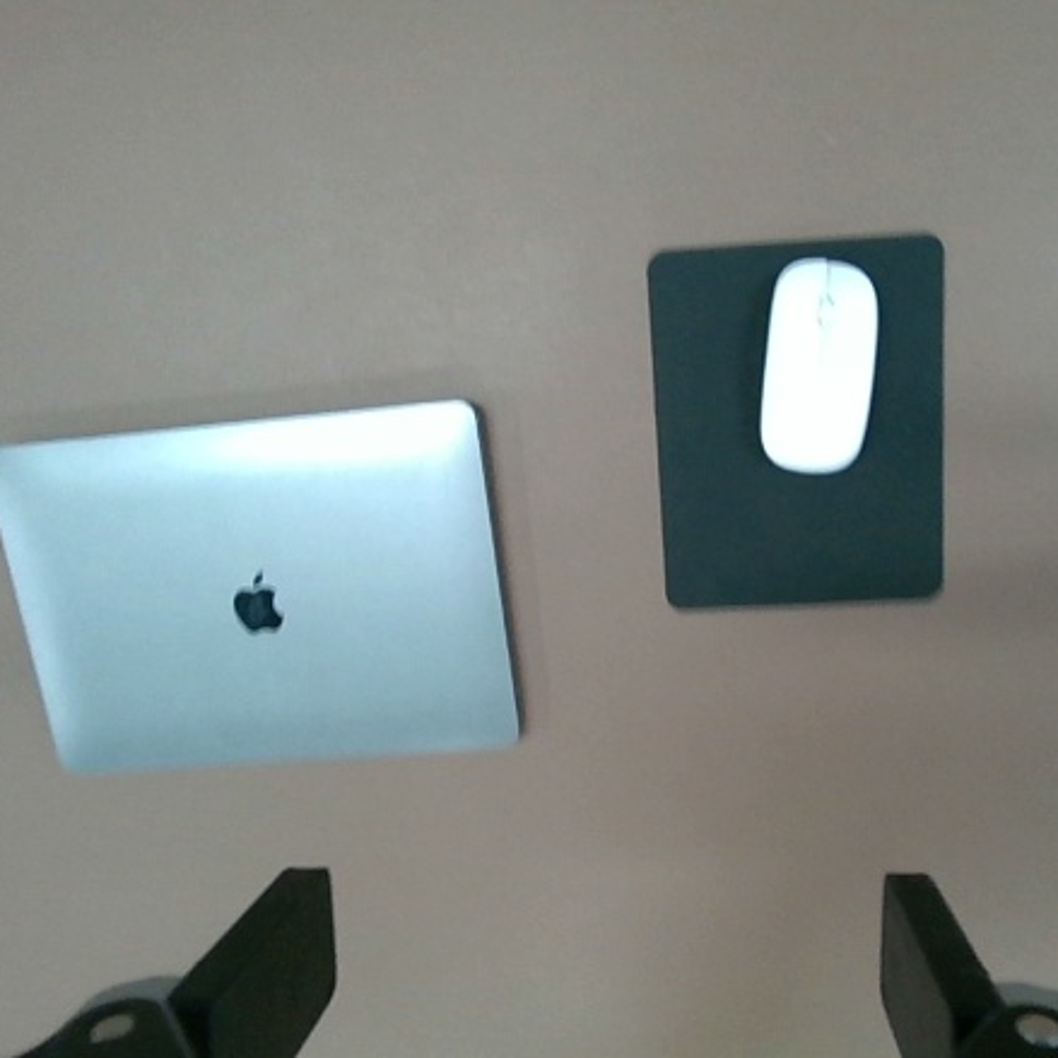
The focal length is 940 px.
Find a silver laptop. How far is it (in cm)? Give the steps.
Pixel: (259, 591)
Endpoints: (22, 618), (497, 571)
Size in pixels = √((497 - 22)² + (618 - 571)²) = 477 px
Physical size ≈ 30.6 cm
Depth = focal length × physical size / size in pixels = 940 × 30.6 / 477 = 60.3 cm
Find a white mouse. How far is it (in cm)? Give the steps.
Pixel: (820, 345)
Endpoints: (808, 474), (830, 260)
Size in pixels = √((830 - 808)² + (474 - 260)²) = 215 px
Physical size ≈ 11.5 cm
Depth = focal length × physical size / size in pixels = 940 × 11.5 / 215 = 50.3 cm
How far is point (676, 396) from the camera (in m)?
0.537
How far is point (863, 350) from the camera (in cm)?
50.2
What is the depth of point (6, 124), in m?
0.520
